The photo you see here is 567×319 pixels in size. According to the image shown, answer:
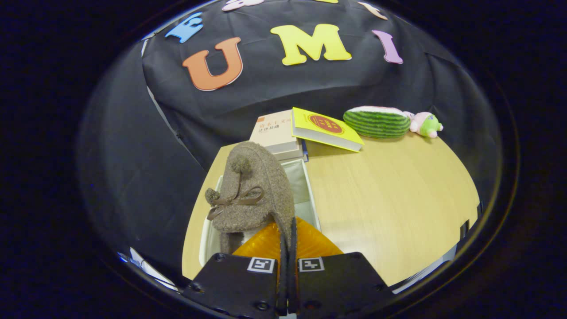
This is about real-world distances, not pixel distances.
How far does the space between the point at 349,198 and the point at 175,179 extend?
3.109ft

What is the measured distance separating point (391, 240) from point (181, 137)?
1152 mm

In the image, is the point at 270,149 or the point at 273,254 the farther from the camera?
the point at 270,149

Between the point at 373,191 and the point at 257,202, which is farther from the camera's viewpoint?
the point at 373,191

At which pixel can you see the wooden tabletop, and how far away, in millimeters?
(390, 208), 282 millimeters

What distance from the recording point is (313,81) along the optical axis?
0.565 meters

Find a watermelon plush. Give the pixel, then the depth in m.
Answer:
(377, 121), 0.426 m

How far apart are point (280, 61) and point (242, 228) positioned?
0.706 meters

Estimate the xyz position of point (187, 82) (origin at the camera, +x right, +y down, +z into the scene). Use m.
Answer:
(-0.552, -0.498, 0.505)

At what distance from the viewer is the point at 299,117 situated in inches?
17.52

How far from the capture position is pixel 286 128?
0.472m

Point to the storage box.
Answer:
(310, 195)

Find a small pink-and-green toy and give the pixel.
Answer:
[426,124]

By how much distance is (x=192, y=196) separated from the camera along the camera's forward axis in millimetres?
797

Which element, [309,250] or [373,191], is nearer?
[309,250]

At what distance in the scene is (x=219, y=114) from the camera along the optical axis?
665 mm

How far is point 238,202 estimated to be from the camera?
12.8cm

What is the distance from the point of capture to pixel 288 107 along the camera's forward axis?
0.659 meters

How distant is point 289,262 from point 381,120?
0.543 meters

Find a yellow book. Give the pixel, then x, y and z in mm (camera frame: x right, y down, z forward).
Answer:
[325, 128], at (123, -122, 439)

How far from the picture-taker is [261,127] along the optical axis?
529 millimetres

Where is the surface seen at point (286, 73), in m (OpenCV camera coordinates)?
(-0.004, -0.464, 0.537)
